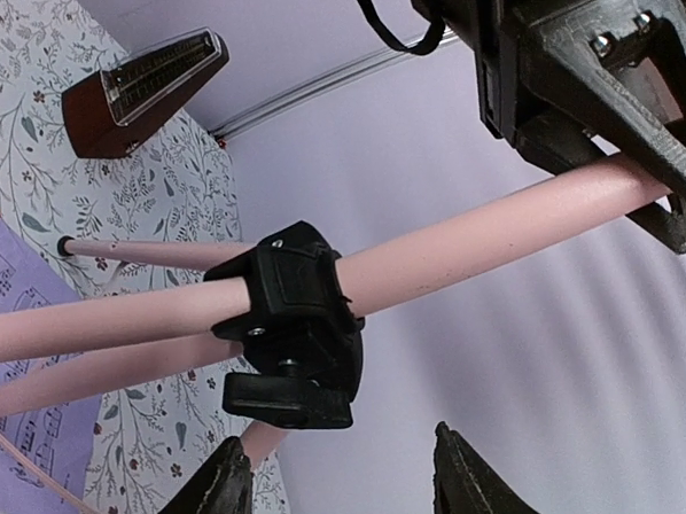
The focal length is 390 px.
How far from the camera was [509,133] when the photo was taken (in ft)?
0.449

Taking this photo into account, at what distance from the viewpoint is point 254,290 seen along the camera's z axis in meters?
0.089

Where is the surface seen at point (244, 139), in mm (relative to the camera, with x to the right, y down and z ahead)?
(-217, -261, 825)

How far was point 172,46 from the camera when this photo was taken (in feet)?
1.171

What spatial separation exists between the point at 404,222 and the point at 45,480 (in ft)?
1.933

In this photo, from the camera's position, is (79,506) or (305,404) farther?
(79,506)

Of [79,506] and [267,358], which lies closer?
[267,358]

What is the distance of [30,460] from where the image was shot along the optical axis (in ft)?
0.662

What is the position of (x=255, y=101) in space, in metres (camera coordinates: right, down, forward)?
(-0.193, -0.342, 0.802)

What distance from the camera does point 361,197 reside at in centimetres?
67.8

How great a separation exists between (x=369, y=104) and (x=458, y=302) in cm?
43.1

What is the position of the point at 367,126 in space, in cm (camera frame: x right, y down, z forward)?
(4.8, -25.1, 72.8)

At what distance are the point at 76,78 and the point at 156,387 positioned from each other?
39.9 cm

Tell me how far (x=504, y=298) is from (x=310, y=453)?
37.6 centimetres

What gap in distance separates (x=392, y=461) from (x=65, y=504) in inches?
16.97

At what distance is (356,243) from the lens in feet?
2.137

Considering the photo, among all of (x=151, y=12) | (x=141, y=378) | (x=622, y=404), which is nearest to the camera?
(x=141, y=378)

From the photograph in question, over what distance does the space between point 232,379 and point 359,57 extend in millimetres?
817

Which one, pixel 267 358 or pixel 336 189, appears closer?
pixel 267 358

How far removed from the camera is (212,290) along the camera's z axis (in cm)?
8.9

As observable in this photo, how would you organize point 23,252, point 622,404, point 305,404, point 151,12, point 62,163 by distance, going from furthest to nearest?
point 151,12 > point 622,404 > point 62,163 > point 23,252 > point 305,404

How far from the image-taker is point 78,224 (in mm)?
347

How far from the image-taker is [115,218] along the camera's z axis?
1.342 feet
